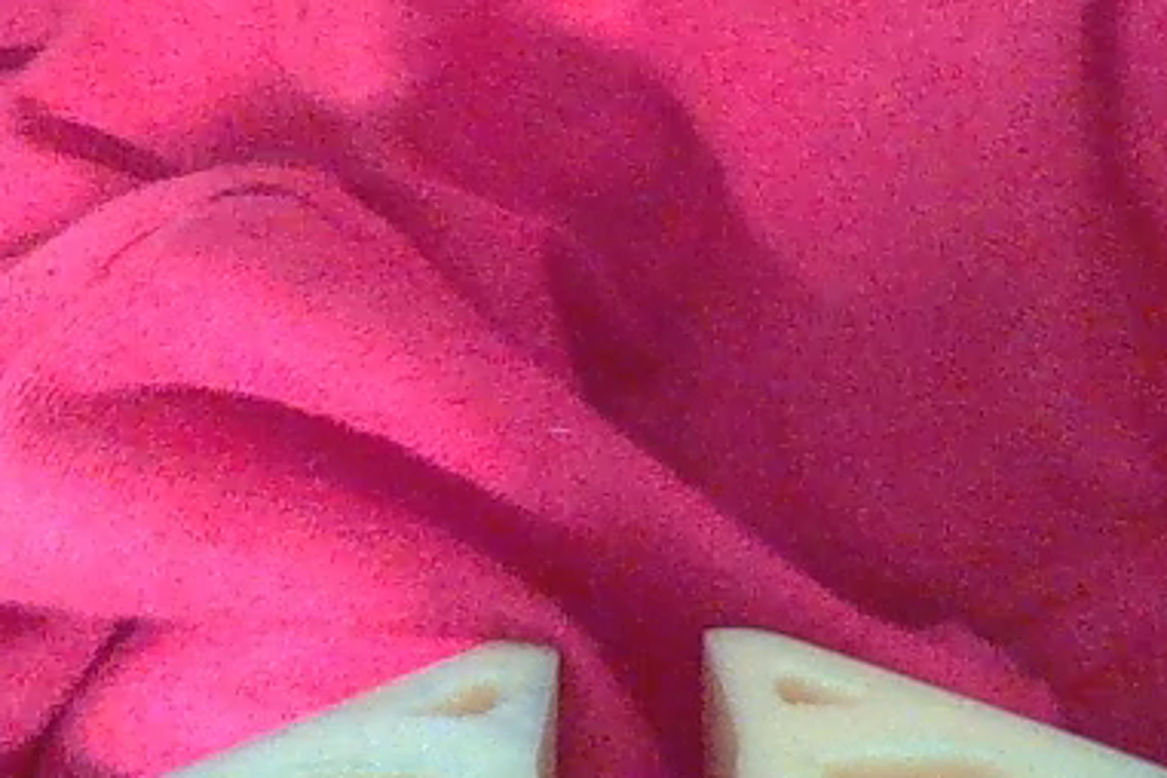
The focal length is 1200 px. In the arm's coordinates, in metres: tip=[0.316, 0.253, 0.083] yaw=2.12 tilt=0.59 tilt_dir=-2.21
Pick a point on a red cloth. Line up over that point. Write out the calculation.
Red cloth: pixel (834, 71)
Spot straight below the gripper: (636, 687)
Error right in the image ≈ 0.015 m
Error up in the image ≈ 0.054 m
Image right, in the arm's axes = (cos(yaw), sin(yaw)) = (cos(2.12), sin(2.12)) = (-0.522, 0.853)
Image up, in the arm's axes = (-sin(yaw), cos(yaw)) = (-0.853, -0.522)
Move = error right * image right + error up * image up = 0.015 * (-0.522, 0.853) + 0.054 * (-0.853, -0.522) = (-0.054, -0.015) m
New position = tip + move = (0.316, 0.253) + (-0.054, -0.015) = (0.262, 0.238) m
Distance to move = sqrt((-0.054)^2 + (-0.015)^2) = 0.056 m
Lined up before the move (within 0.02 m)? 0.056 >= 0.02, so no
